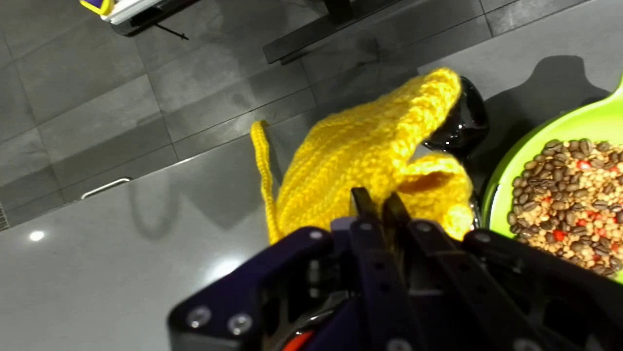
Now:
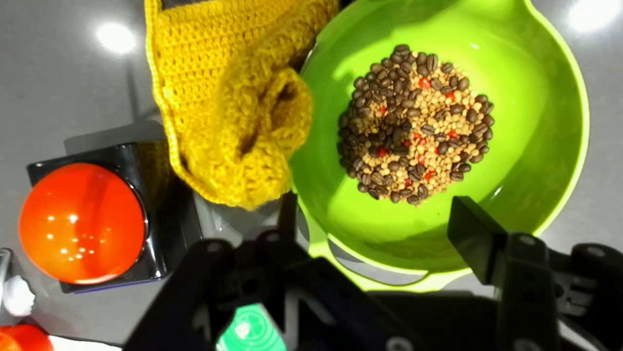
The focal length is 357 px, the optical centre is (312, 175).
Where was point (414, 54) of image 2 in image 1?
[566, 144]
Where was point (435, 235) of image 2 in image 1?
out of view
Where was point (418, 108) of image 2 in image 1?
[584, 188]
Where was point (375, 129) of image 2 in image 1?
[545, 217]
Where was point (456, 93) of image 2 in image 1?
[619, 165]
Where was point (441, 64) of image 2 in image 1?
[595, 144]
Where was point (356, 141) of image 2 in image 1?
[530, 233]
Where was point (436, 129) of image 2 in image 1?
[608, 202]
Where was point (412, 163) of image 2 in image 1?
[594, 239]
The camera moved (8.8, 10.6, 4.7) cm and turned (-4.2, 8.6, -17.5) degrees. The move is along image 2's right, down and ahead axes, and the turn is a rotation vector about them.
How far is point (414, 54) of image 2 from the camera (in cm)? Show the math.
Same point in image 1: (566, 144)
Lens distortion: small
With the camera's turn undone = (566, 144) rotated by (4.2, -8.6, 17.5) degrees = (495, 185)
Shift in y = 185 − 54 = 131 px
Pixels from centre = 185 − 175 = 10 px
Depth = (focal length × move down − pixels from centre × move ahead) / shift = (357 × 10.6 − 10 × 4.7) / 131 = (3784.2 − 47) / 131 = 3737.2 / 131 = 28.5 cm
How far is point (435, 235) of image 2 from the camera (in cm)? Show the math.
Same point in image 1: out of view, so can't triangulate
Depth by eye ≈ 28.6 cm
